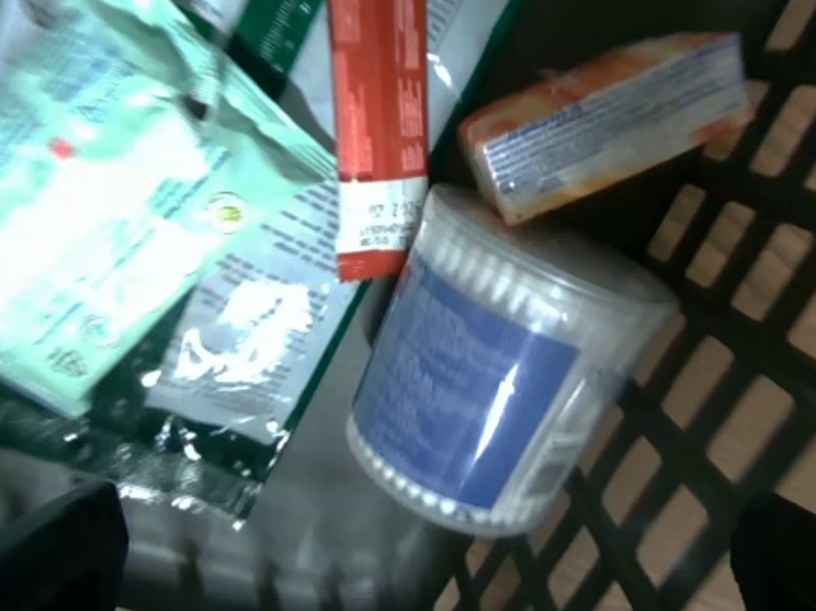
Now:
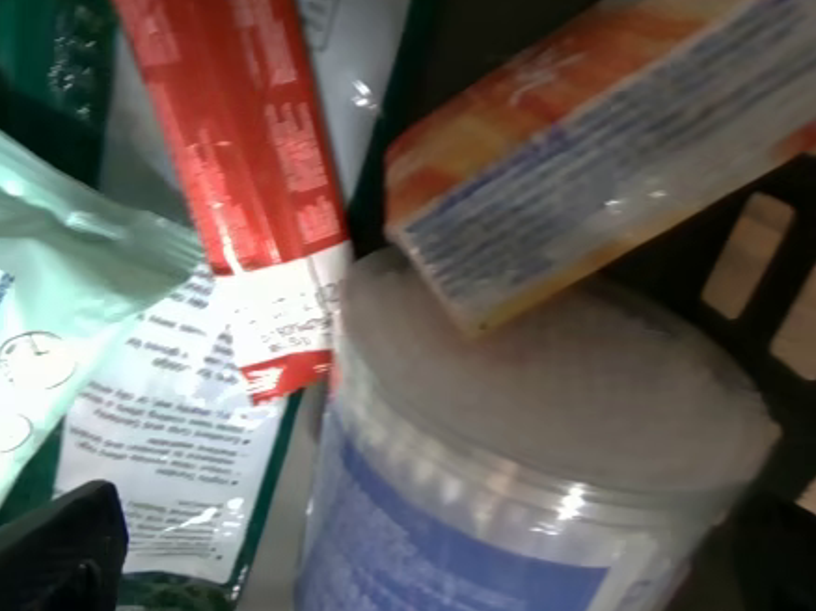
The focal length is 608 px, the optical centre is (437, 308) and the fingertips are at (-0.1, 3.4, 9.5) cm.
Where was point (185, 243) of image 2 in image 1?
[324, 159]
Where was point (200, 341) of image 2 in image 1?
[310, 234]
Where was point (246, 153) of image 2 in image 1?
[382, 104]
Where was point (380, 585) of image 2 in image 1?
[439, 363]
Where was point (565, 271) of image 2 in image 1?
[571, 189]
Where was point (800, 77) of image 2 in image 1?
[706, 97]
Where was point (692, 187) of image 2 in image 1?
[648, 149]
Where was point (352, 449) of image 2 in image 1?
[433, 275]
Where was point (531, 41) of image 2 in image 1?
[559, 70]
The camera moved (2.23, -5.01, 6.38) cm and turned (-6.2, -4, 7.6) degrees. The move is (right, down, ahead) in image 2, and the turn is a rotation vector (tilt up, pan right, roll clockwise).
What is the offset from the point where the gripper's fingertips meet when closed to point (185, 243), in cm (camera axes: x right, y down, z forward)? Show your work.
In image 1: (324, 159)
Lens distortion: small
Corrected for the turn = (324, 159) rotated by (6.2, 4, -7.6) degrees = (341, 103)
Disparity in x = 341 - 185 = 156 px
Pixels from centre = 341 - 437 = -96 px
Depth = (focal length · move right - pixels from centre · move ahead) / disparity = (608 · 2.23 - (-96) · 6.38) / 156 = (1355.84 - (-612.48)) / 156 = 1968.32 / 156 = 12.6 cm
Right of the camera = (x - centre x) · depth / focal length = (185 - 437) · 12.6 / 608 = -5.2 cm
Down from the camera = (y - centre y) · depth / focal length = (243 - 308) · 12.6 / 608 = -1.3 cm
Offset = (right, down, depth) - fingertips = (-5.2, -1.3, 12.6) - (-0.1, 3.4, 9.5) = (-5.1, -4.7, 3.1) cm
Between the fingers? no
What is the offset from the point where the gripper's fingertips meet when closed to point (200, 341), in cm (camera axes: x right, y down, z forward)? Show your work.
In image 1: (310, 234)
Lens distortion: small
Corrected for the turn = (310, 234) rotated by (6.2, 4, -7.6) degrees = (339, 183)
Disparity in y = 183 - 341 = -158 px
Pixels from centre = 183 - 308 = -125 px
Depth = (focal length · move down - pixels from centre · move ahead) / disparity = (608 · (-5.01) - (-125) · 6.38) / (-158) = (-3046.08 - (-797.5)) / (-158) = -2248.58 / (-158) = 14.2 cm
Right of the camera = (x - centre x) · depth / focal length = (200 - 437) · 14.2 / 608 = -5.5 cm
Down from the camera = (y - centre y) · depth / focal length = (341 - 308) · 14.2 / 608 = 0.8 cm
Offset = (right, down, depth) - fingertips = (-5.5, 0.8, 14.2) - (-0.1, 3.4, 9.5) = (-5.4, -2.6, 4.7) cm
Between the fingers? no
